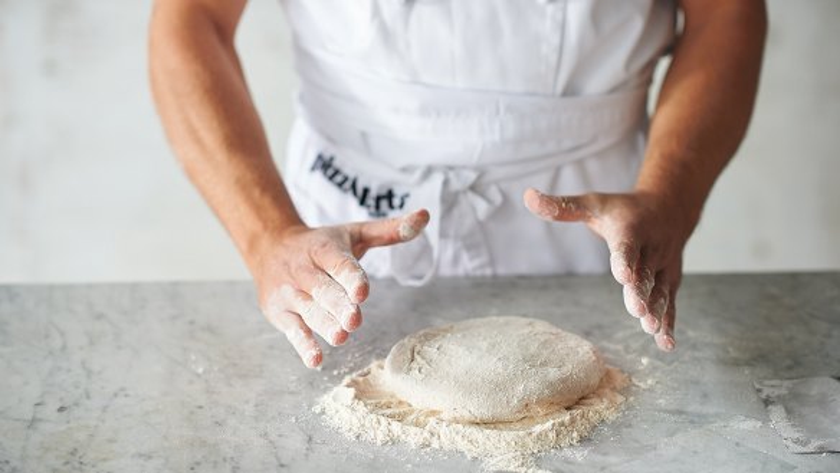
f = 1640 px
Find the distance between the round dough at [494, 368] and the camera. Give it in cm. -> Roughly 150 centimetres.
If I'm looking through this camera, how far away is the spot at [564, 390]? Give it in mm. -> It's about 1483 millimetres away.
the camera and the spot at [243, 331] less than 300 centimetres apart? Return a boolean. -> True
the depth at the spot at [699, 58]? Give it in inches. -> Maybe 69 inches.
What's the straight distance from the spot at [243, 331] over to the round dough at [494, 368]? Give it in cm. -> Around 29 centimetres.
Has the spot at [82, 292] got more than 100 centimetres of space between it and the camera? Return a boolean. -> True
